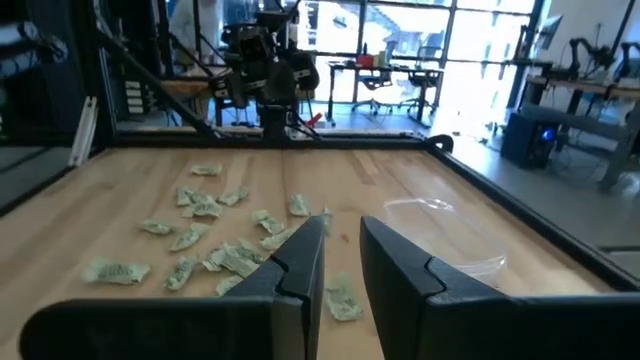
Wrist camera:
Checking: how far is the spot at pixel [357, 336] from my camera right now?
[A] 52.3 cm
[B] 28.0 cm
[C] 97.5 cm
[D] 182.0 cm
[B] 28.0 cm
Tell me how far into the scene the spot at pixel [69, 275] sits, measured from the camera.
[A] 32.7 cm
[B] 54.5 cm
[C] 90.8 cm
[A] 32.7 cm
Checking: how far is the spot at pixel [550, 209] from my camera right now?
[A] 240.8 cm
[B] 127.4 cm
[A] 240.8 cm
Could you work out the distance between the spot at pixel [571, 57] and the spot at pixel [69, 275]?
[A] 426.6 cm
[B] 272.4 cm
[A] 426.6 cm
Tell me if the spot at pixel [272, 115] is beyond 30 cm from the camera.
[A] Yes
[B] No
[A] Yes
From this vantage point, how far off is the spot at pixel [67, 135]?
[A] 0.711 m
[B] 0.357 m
[A] 0.711 m
